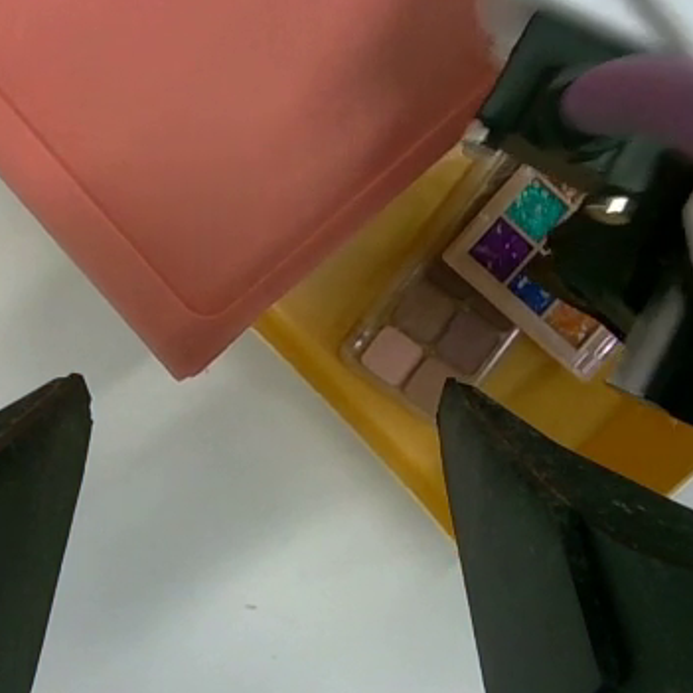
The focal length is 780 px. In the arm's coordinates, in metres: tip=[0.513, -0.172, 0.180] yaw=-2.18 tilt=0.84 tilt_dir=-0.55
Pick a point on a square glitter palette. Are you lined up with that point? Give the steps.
Square glitter palette: at (498, 247)
Spot straight below the gripper: (303, 331)
Offset right in the picture ≈ 0.073 m
Offset up in the picture ≈ 0.032 m
Picture right, in the arm's axes = (cos(yaw), sin(yaw)) = (cos(-2.18), sin(-2.18)) = (-0.572, -0.820)
Picture up, in the arm's axes = (-sin(yaw), cos(yaw)) = (0.820, -0.572)
Move = offset right × picture right + offset up × picture up = 0.073 × (-0.572, -0.820) + 0.032 × (0.820, -0.572) = (-0.016, -0.078) m
Target = tip + move = (0.513, -0.172) + (-0.016, -0.078) = (0.497, -0.250) m
Distance to move = √((-0.016)² + (-0.078)²) = 0.080 m
Lined up (within 0.02 m)? 0.080 ≥ 0.02, so no
